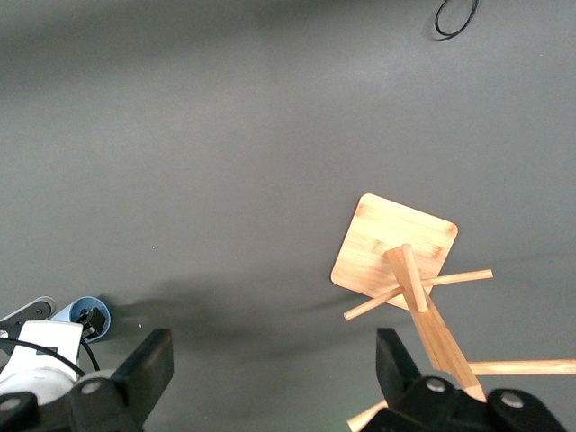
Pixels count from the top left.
how far the spot at pixel (29,182) from the spot at pixel (67,73)
Give it in cm. A rough figure will do.
Answer: 21 centimeters
Range to the spot at pixel (229,408) (cm)? A rough figure will do.
Answer: 67 centimeters
Depth to the spot at pixel (67,73), please. Give it in cm. A rough figure will do.
Answer: 58 centimeters
Which of these is closer to the viewer: the spot at pixel (475,216) or the spot at pixel (29,182)?
Answer: the spot at pixel (475,216)
